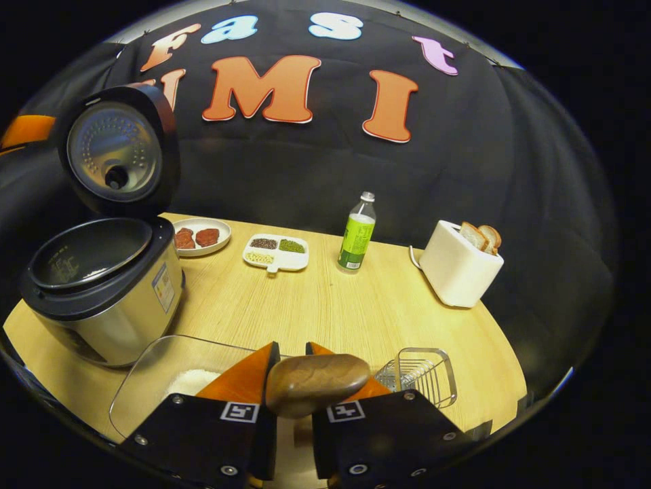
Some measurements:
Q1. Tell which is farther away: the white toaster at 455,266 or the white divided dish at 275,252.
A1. The white divided dish.

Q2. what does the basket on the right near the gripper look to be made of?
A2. it looks like it's made of metal wire.

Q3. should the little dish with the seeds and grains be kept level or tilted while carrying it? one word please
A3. level

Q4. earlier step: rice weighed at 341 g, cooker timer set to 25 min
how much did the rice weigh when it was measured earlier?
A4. the rice weighed 341 g.

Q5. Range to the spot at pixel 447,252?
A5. 47.4 centimetres.

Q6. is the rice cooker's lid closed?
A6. no, the lid is standing open.

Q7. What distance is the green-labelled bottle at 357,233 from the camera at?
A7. 47.5 centimetres.

